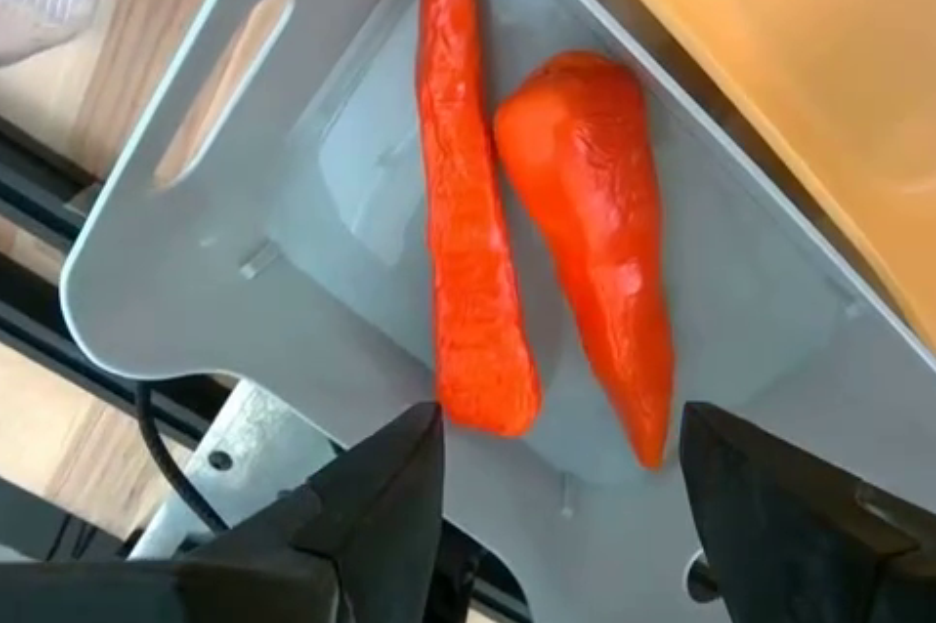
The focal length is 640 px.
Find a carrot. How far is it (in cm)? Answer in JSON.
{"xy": [569, 122], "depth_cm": 15.8}
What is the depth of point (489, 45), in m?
0.18
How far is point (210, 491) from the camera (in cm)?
25.9
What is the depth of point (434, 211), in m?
0.18
